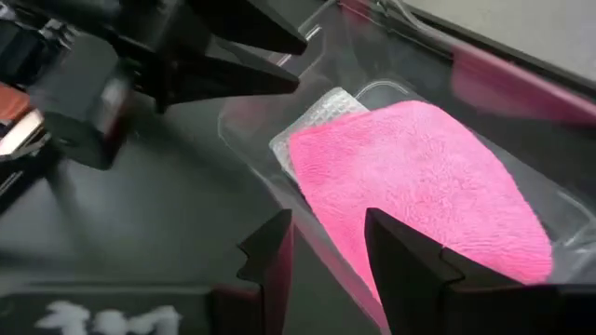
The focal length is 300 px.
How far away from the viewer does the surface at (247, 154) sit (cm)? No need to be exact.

The surface at (247, 154) is at a depth of 35 cm.

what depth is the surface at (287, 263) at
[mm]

The surface at (287, 263) lies at roughly 89 mm from the camera.

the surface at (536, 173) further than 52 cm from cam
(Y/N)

N

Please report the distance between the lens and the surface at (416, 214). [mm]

The depth of the surface at (416, 214) is 199 mm.

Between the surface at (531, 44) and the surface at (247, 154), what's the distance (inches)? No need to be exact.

Going straight from the surface at (531, 44) to the surface at (247, 154) covers 12 in.

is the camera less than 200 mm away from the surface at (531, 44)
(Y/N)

N

